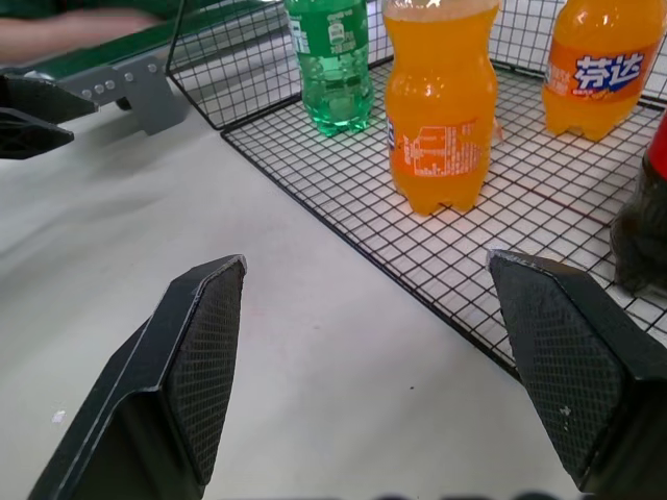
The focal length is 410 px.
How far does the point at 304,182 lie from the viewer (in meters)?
0.301

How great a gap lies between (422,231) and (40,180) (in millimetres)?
357

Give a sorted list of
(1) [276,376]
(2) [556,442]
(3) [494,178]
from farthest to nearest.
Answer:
(3) [494,178] > (1) [276,376] > (2) [556,442]

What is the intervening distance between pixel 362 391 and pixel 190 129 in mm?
322

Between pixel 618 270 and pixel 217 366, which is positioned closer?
pixel 217 366

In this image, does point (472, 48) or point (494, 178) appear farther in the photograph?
point (494, 178)

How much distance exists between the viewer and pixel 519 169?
271mm

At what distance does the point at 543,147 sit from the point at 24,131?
0.339 metres

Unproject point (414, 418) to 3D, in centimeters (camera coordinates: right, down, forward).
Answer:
(3.5, 6.8, 16.5)

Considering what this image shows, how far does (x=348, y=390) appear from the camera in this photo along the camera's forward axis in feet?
0.589

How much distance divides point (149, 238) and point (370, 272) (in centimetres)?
16.0

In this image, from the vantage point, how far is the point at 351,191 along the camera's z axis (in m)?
0.282

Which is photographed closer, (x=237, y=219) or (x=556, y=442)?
(x=556, y=442)

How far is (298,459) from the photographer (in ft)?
0.530

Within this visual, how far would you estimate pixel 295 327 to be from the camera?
209 mm

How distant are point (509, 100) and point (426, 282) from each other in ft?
0.683

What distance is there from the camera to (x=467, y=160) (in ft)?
0.754

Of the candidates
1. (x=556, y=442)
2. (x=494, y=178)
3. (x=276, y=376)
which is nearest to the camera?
(x=556, y=442)

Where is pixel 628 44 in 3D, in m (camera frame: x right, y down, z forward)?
(0.176, -0.119, 0.237)

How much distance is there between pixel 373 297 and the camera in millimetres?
215

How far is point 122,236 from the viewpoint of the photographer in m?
0.293

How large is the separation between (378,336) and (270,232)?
0.107m

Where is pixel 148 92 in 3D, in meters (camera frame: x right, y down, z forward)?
(-0.174, -0.153, 0.400)
